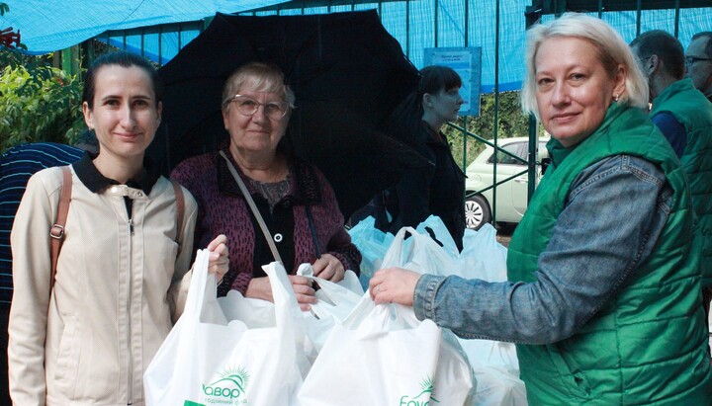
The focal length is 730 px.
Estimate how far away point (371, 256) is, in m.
3.320
